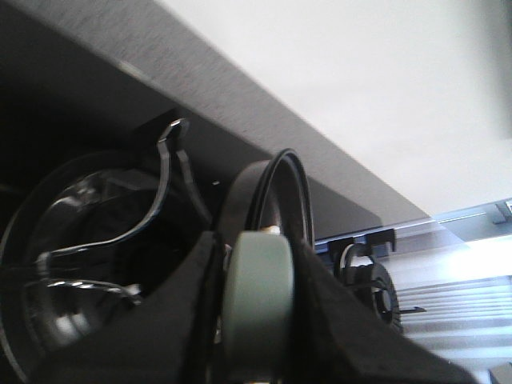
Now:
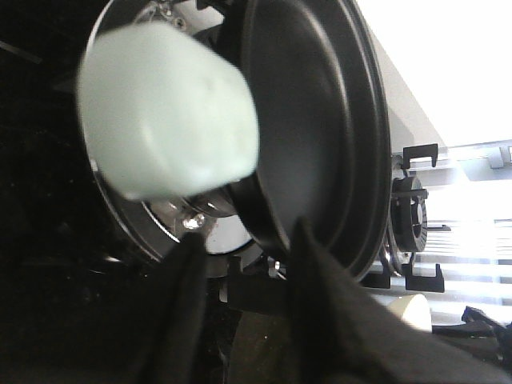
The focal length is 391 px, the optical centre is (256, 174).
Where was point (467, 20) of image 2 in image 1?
[401, 116]
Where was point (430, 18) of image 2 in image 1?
[367, 117]
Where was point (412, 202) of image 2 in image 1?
[376, 290]
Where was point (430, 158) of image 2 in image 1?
[389, 244]
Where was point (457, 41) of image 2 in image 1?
[398, 132]
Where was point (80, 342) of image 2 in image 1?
on the gripper
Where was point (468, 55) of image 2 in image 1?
[414, 141]
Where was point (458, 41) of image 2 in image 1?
[400, 131]
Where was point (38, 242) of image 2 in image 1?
out of view
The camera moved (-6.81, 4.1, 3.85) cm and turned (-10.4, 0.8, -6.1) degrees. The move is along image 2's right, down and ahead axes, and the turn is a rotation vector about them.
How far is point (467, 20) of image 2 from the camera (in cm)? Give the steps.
Same point in image 1: (401, 116)
Lens distortion: small
With the camera's turn undone = (401, 116) rotated by (10.4, -0.8, 6.1) degrees = (410, 58)
Parallax in x = 410 - 467 = -57 px
Pixels from centre = 410 - 256 = 154 px
Depth = (focal length · move right - pixels from centre · move ahead) / parallax = (391 · (-6.81) - 154 · 3.85) / (-57) = (-2662.71 - 592.9) / (-57) = -3255.61 / (-57) = 57.1 cm
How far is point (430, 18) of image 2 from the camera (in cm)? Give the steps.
Same point in image 1: (367, 117)
Lens distortion: small
With the camera's turn undone = (367, 117) rotated by (10.4, -0.8, 6.1) degrees = (375, 55)
Parallax in x = 375 - 430 = -55 px
Pixels from centre = 375 - 256 = 119 px
Depth = (focal length · move right - pixels from centre · move ahead) / parallax = (391 · (-6.81) - 119 · 3.85) / (-55) = (-2662.71 - 458.15) / (-55) = -3120.86 / (-55) = 56.7 cm
